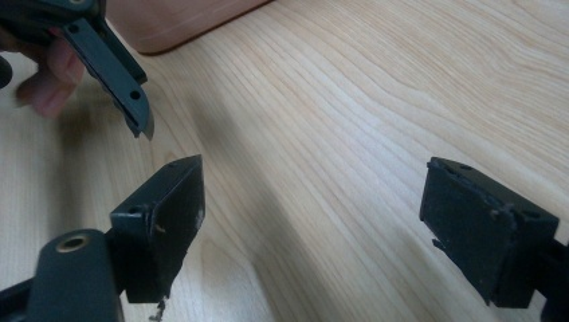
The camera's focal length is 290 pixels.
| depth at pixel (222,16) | 0.22 metres |
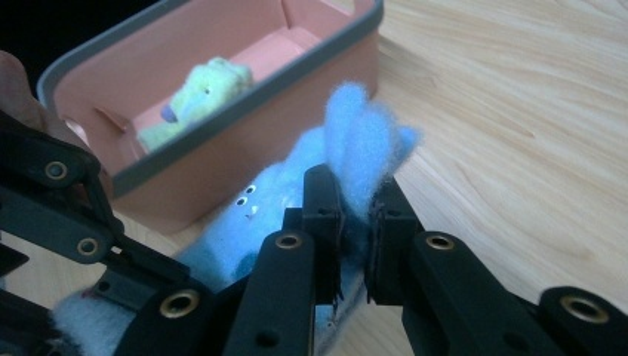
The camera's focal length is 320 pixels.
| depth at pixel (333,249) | 0.08 metres |
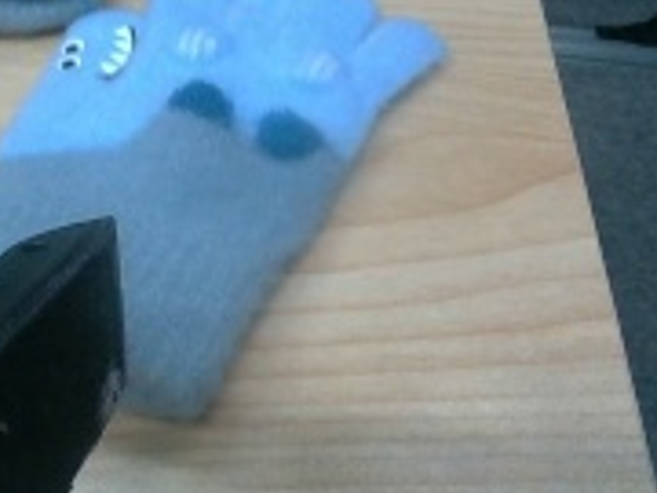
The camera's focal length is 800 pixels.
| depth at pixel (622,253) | 0.97 metres |
